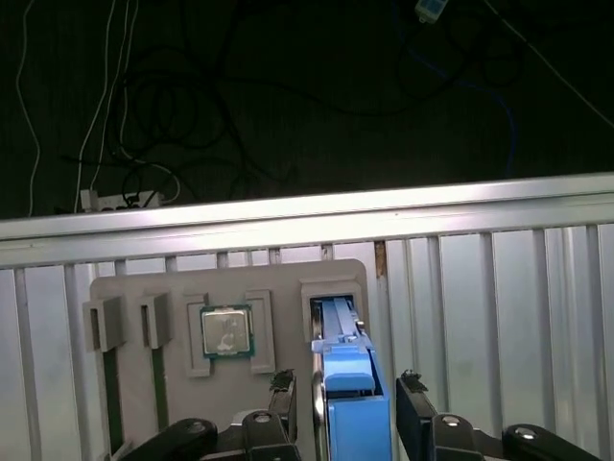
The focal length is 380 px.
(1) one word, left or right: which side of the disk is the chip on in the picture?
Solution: left
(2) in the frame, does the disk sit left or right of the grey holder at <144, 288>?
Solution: right
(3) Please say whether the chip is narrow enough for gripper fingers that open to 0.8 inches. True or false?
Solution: false
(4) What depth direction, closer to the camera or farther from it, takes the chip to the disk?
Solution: closer
